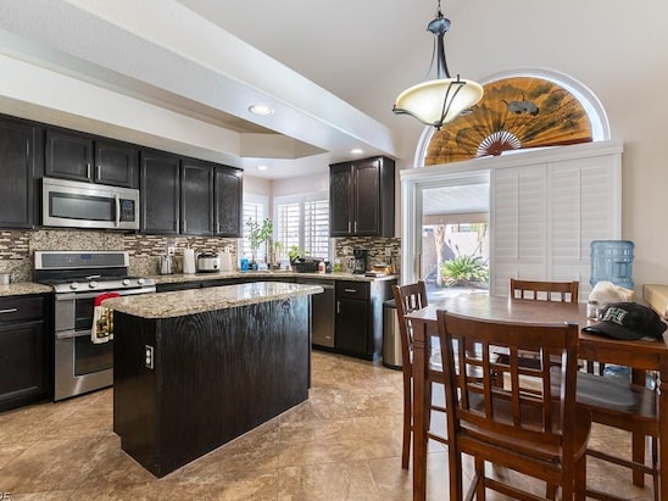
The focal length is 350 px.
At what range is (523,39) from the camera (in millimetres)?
3399

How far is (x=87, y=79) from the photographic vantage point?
2967 mm

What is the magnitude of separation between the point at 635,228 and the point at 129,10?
3833 mm

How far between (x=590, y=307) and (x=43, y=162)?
4.17m

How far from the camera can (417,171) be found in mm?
4025

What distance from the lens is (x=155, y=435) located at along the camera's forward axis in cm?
190

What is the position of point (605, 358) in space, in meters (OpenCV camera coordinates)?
(1.07, 0.43, 1.40)

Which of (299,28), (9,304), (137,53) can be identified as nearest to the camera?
(137,53)

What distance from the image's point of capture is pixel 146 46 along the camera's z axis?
1871 millimetres

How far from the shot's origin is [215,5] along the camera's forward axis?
2945 mm

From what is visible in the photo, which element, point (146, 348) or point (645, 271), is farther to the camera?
point (645, 271)

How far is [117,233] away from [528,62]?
4.54 meters

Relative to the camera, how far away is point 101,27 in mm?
1710

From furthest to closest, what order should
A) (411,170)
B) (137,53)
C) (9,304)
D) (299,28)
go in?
(411,170) > (299,28) > (9,304) > (137,53)

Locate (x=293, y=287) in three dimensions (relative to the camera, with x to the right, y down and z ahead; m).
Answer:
(-0.32, 0.28, 2.74)

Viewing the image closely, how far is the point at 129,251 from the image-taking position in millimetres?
3973

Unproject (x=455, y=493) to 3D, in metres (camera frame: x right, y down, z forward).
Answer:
(0.48, 0.96, 1.40)

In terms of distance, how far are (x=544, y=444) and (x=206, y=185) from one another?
4.15 metres

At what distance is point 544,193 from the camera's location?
3287mm

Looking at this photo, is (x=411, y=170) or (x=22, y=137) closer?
(x=22, y=137)

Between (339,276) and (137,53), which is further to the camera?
(339,276)

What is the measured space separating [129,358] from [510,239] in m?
3.33

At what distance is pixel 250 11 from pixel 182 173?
1.87 metres
